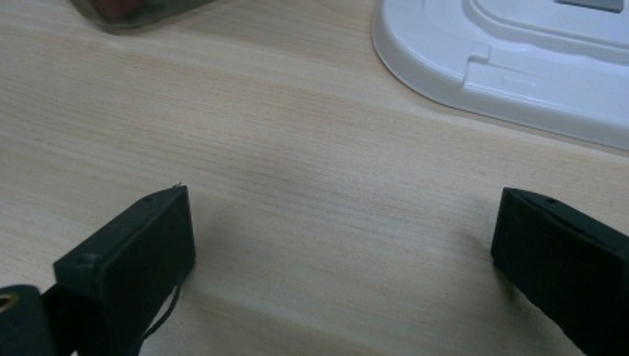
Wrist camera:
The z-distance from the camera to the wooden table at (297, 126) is 0.120 m.
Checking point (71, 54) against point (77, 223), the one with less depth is point (77, 223).
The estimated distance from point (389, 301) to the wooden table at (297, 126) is 0.067 m.
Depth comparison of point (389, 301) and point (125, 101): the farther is point (125, 101).
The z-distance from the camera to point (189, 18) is 0.148 m.
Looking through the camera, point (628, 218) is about 0.103 m away.
